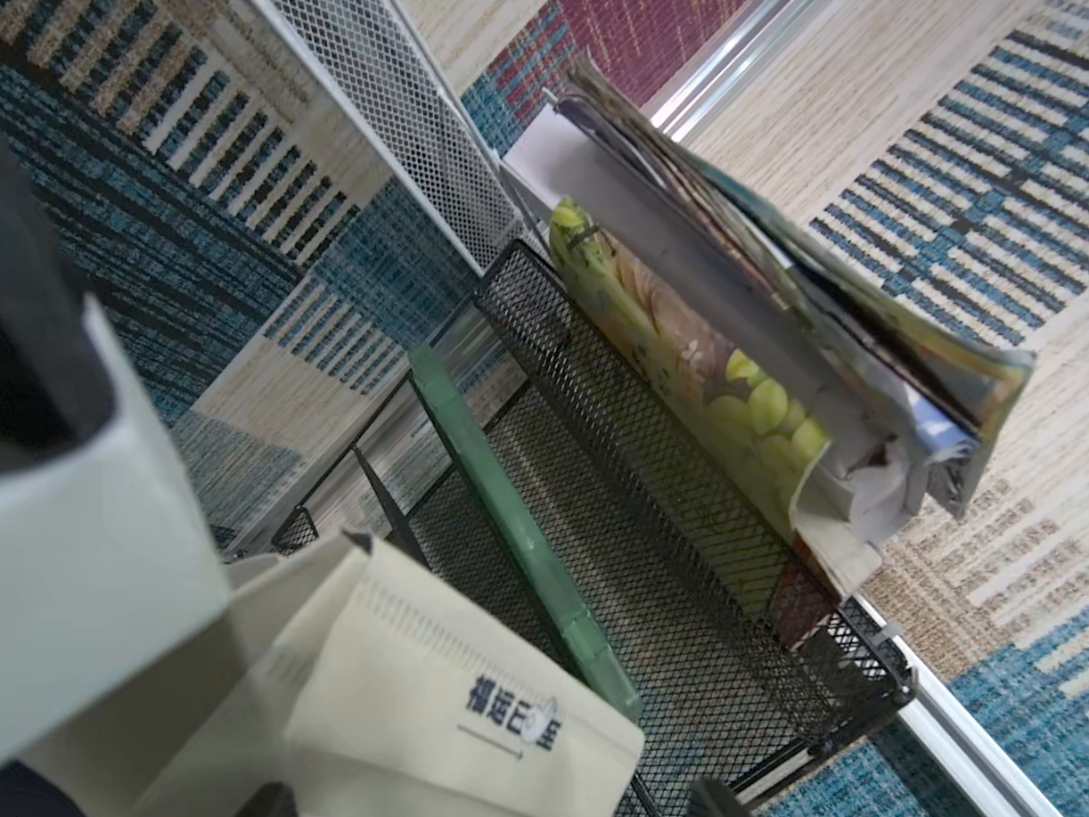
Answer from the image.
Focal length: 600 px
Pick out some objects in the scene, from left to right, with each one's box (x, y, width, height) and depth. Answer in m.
- green plastic strip: [409, 345, 233, 378]; 0.310 m
- magazine: [556, 58, 479, 458]; 0.183 m

